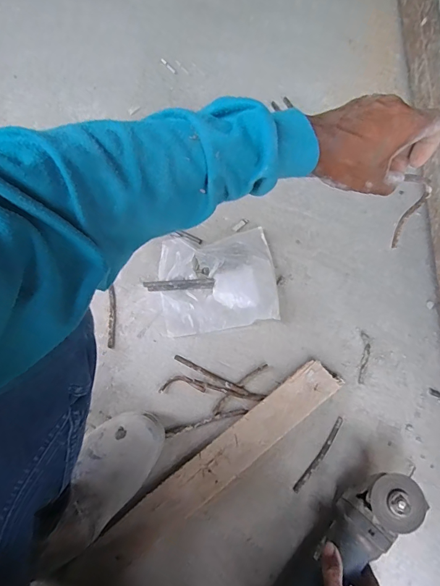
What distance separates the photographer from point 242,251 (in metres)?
0.661

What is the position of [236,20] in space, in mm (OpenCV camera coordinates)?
(37, -598, 852)

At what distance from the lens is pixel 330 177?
1.074 ft

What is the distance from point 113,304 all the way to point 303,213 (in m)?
0.383

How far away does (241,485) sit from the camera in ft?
1.836

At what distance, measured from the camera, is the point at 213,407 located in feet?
1.949

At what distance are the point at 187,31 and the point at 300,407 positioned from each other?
79.5 centimetres

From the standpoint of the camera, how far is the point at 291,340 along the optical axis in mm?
639

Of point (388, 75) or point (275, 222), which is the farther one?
point (388, 75)

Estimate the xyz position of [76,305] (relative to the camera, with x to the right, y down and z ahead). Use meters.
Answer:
(-0.083, 0.007, 0.221)

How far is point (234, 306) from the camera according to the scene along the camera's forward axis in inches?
25.47

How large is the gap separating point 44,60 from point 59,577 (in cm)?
92.1

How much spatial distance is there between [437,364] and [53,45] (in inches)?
38.44

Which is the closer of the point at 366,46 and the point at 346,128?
the point at 346,128

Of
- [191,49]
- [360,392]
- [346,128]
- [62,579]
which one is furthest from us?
[191,49]

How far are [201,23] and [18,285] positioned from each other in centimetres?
86.7

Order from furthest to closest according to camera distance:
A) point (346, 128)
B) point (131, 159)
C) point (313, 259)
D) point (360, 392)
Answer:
point (313, 259)
point (360, 392)
point (346, 128)
point (131, 159)

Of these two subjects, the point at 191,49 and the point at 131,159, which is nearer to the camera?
the point at 131,159

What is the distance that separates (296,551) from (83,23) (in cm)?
107.7

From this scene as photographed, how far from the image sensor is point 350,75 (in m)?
0.827

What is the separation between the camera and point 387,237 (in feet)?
2.336

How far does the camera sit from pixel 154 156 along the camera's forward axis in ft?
0.816

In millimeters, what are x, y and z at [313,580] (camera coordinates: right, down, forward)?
(124, 380, 503)
